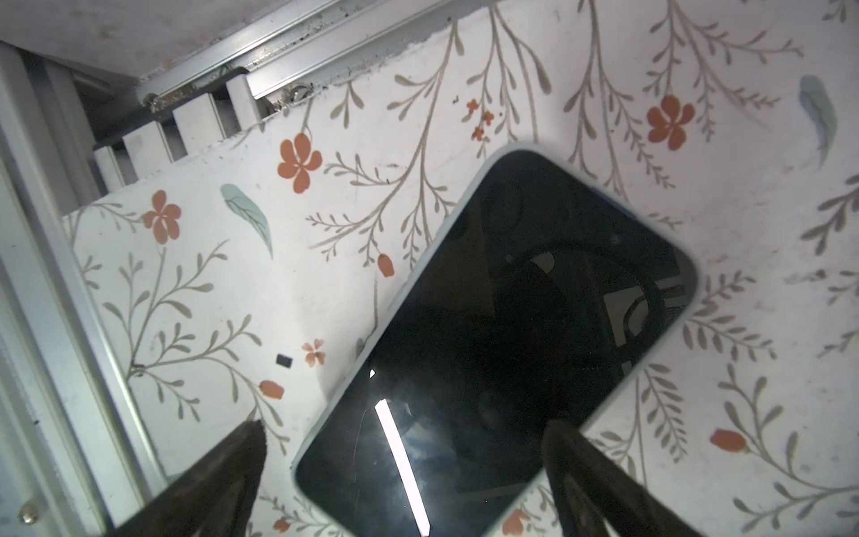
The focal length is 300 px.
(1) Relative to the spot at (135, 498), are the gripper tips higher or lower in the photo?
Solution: higher
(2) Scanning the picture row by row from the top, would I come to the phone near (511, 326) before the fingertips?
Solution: yes
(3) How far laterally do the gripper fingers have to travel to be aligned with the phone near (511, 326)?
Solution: right by 3.8 centimeters
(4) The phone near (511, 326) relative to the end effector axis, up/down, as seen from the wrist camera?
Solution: up by 2.5 centimeters
